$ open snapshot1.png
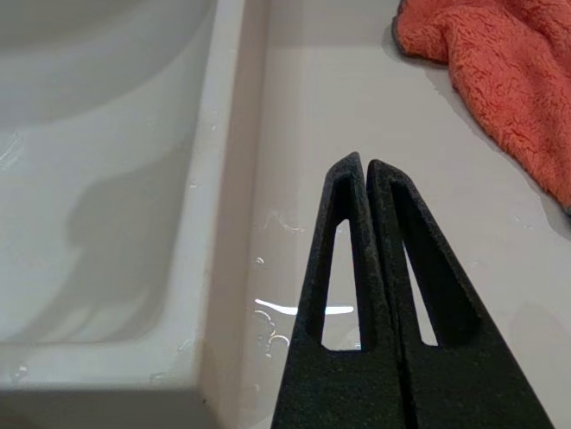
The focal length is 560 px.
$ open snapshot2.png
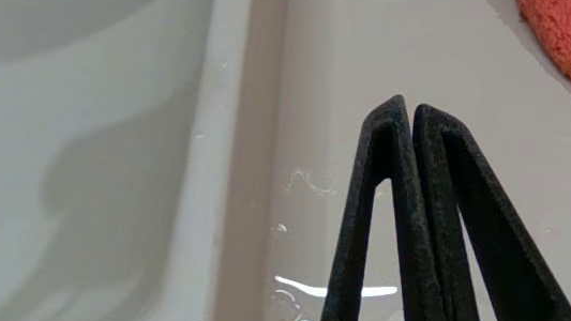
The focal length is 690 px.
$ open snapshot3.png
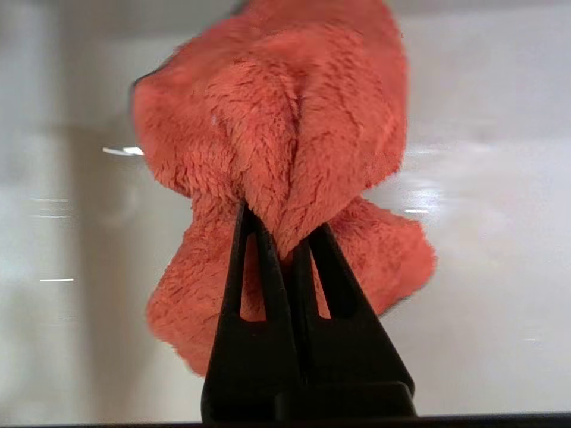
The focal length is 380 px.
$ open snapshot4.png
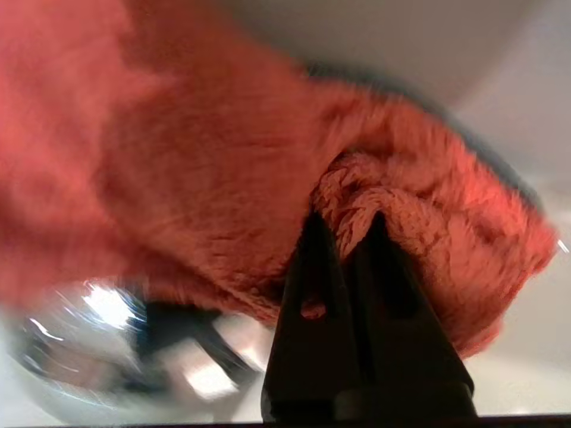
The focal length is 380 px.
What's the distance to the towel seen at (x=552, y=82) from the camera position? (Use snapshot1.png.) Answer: About 288 millimeters from the camera.
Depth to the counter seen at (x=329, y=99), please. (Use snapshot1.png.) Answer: 316 millimeters.
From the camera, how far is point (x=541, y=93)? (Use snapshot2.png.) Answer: Roughly 284 millimeters from the viewpoint.
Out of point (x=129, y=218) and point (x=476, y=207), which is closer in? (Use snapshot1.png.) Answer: point (x=476, y=207)
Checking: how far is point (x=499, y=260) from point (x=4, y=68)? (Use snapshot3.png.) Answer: It's about 325 millimeters.
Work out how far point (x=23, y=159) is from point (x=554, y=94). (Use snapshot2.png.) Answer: About 250 millimeters apart.
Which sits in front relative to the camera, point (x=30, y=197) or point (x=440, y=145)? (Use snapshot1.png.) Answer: Point (x=440, y=145) is closest.
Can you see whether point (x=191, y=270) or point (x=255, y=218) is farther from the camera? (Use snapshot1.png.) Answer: The farther one is point (x=255, y=218).
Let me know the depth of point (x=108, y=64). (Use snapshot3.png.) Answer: Close to 223 millimeters.
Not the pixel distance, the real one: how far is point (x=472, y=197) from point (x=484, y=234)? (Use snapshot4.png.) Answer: That's roughly 12 millimeters.
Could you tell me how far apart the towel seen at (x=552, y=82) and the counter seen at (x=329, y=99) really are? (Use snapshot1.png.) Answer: Estimated: 123 millimeters.
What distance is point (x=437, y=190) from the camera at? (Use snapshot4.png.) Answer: 104 millimeters, roughly.
